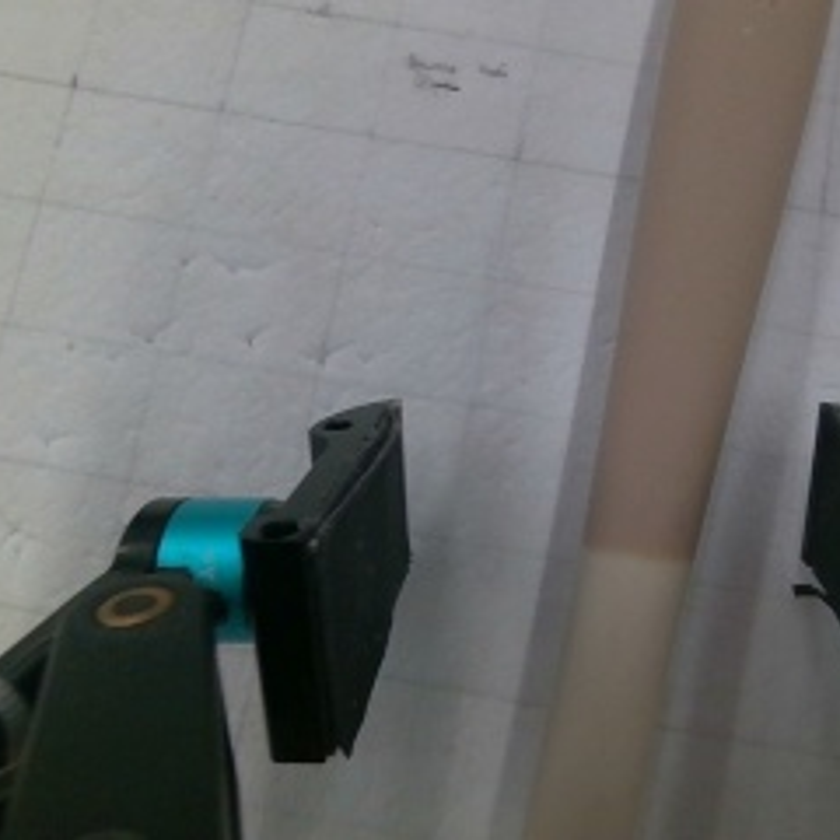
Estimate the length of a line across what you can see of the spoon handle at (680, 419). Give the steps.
Physical span ≈ 1.5 cm
Endpoints: (607, 405), (727, 429)
Apparent span = √((727 − 607)² + (429 − 405)²) = 122 px
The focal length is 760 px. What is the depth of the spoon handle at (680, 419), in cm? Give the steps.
Depth = focal length × physical span / apparent span = 760 × 1.5 / 122 = 9.3 cm
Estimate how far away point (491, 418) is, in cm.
11.0
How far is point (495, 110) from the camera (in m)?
0.120
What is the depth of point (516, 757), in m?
0.101
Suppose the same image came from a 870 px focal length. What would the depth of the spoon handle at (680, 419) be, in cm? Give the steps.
Depth = focal length × physical span / apparent span = 870 × 1.5 / 122 = 10.7 cm
